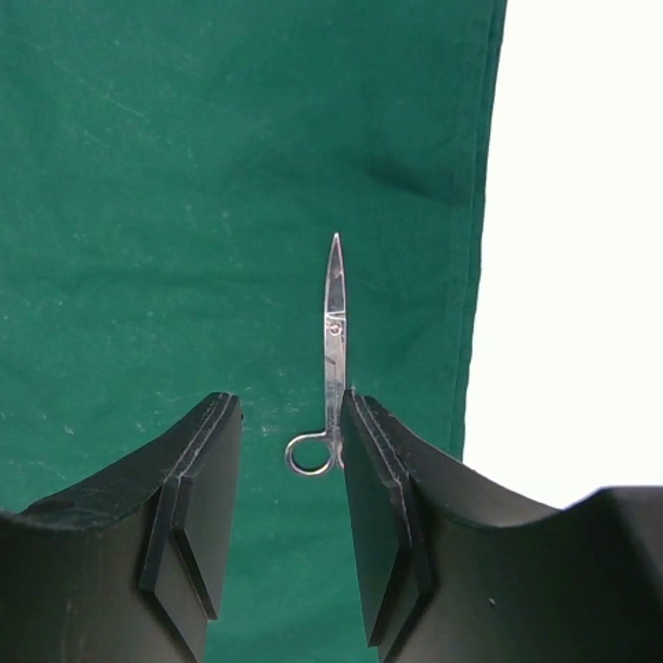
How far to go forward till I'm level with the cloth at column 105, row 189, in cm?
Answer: 11.4 cm.
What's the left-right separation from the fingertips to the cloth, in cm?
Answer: 7.7 cm to the left.
